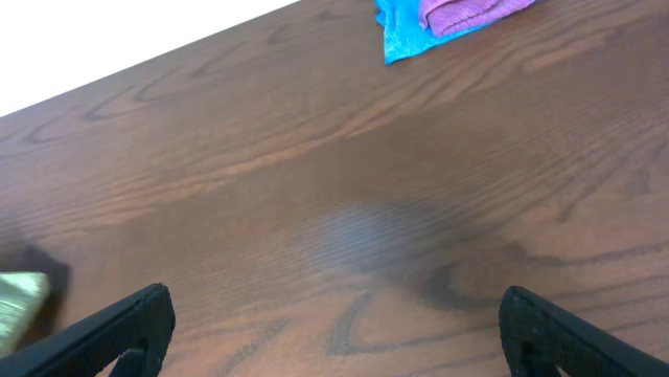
[request] wrist camera: gripper needs up or down to point at the purple cloth at (452, 21)?
[reply] up
[request] how much left or right till im lined up with the purple cloth at (452, 21)
Report lengths in millimeters. Leave out the unit. Positive means right.
[reply] +152
[request] The blue cloth at (410, 40): how far above or below the gripper axis, as the wrist camera sees it, in millimeters? Leave out the unit. Use signs: + is down.
[reply] -62
[request] If the gripper were to line up with the blue cloth at (410, 40), would it shift left or right?
[reply] right
[request] How far forward is the blue cloth at (410, 40), measured from the fingertips along where the gripper points, in millimeters? Leave out the unit.
[reply] 419
